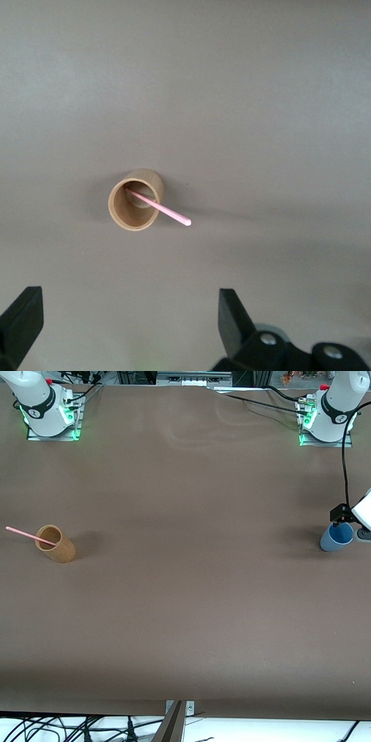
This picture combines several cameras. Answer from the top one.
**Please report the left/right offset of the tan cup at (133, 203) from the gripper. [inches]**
Left 0.9 in

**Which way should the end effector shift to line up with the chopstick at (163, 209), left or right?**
Right

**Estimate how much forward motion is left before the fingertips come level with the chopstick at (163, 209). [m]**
0.271 m

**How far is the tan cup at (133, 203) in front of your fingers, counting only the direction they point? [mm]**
410 mm

